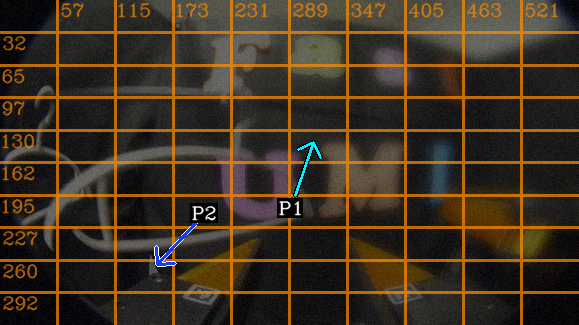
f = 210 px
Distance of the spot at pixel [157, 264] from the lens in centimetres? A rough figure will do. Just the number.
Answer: 70
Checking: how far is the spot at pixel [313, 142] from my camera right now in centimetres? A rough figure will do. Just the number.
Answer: 67
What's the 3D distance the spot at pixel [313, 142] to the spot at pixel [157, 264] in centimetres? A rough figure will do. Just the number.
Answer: 95
